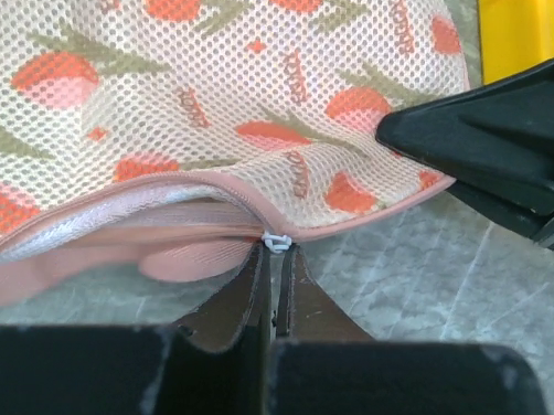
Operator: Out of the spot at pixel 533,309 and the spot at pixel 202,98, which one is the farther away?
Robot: The spot at pixel 533,309
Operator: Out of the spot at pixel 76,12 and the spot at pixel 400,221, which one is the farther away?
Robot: The spot at pixel 400,221
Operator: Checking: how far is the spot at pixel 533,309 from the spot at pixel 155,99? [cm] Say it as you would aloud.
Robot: Thirty-four centimetres
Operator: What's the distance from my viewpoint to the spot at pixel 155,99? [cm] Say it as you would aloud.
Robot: Sixteen centimetres
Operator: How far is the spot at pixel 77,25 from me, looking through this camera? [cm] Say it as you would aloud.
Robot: Fifteen centimetres
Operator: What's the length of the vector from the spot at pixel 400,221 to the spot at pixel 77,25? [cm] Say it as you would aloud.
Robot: Twenty-two centimetres
